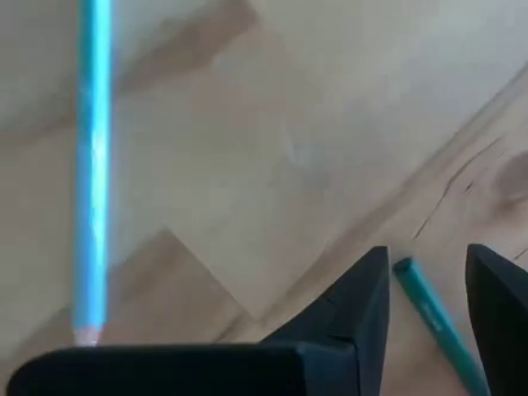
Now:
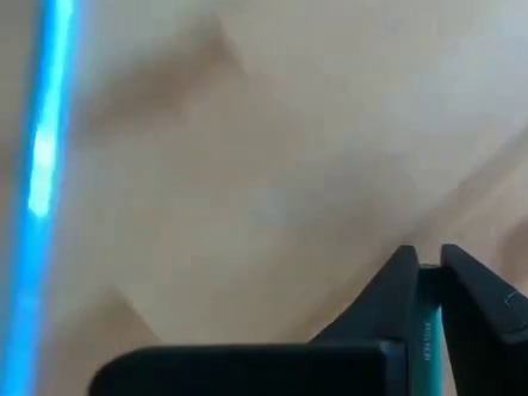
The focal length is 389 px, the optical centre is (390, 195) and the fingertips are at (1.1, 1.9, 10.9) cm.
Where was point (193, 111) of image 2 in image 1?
[223, 68]
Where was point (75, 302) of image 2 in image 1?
[136, 240]
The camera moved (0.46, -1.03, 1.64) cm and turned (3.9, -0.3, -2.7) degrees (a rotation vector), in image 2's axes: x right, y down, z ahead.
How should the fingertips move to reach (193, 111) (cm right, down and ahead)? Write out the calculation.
In image 1: (223, 68)
Lens distortion: small
With the camera's turn undone = (223, 68) rotated by (-3.9, 0.3, 2.7) degrees = (234, 90)
Disparity in x = 234 − 193 = 41 px
Pixels from centre = 234 − 390 = -156 px
Depth = (focal length × move right − pixels from centre × move ahead) / disparity = (389 × 0.46 − (-156) × 1.64) / 41 = (178.94 − (-255.84)) / 41 = 434.78 / 41 = 10.6 cm
Right of the camera = (x − centre x) × depth / focal length = (193 − 390) × 10.6 / 389 = -5.4 cm
Down from the camera = (y − centre y) × depth / focal length = (111 − 195) × 10.6 / 389 = -2.3 cm
Offset = (right, down, depth) − fingertips = (-5.4, -2.3, 10.6) − (1.1, 1.9, 10.9) = (-6.5, -4.2, -0.3) cm
Between the fingers? no
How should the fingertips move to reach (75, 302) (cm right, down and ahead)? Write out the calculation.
In image 1: (136, 240)
Lens distortion: small
With the camera's turn undone = (136, 240) rotated by (-3.9, 0.3, 2.7) degrees = (134, 255)
Disparity in x = 134 − 75 = 59 px
Pixels from centre = 134 − 390 = -256 px
Depth = (focal length × move right − pixels from centre × move ahead) / disparity = (389 × 0.46 − (-256) × 1.64) / 59 = (178.94 − (-419.84)) / 59 = 598.78 / 59 = 10.1 cm
Right of the camera = (x − centre x) × depth / focal length = (75 − 390) × 10.1 / 389 = -8.2 cm
Down from the camera = (y − centre y) × depth / focal length = (302 − 195) × 10.1 / 389 = 2.8 cm
Offset = (right, down, depth) − fingertips = (-8.2, 2.8, 10.1) − (1.1, 1.9, 10.9) = (-9.3, 0.9, -0.8) cm
Between the fingers? no
